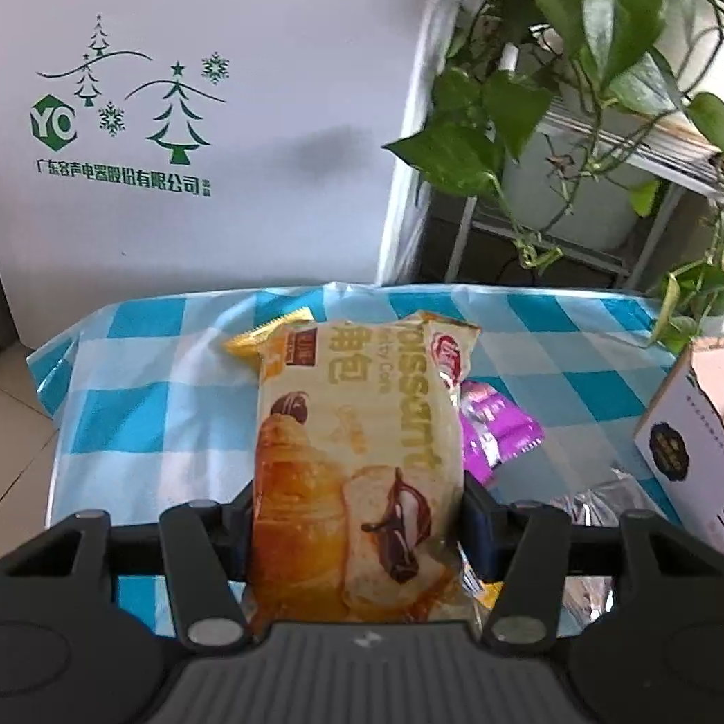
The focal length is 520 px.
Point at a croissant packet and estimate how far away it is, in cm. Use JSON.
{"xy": [353, 462], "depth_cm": 11.8}
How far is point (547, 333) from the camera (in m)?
0.418
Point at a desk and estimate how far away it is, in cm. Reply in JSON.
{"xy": [152, 420], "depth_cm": 28.1}
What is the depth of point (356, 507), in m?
0.112
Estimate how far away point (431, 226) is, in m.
0.672
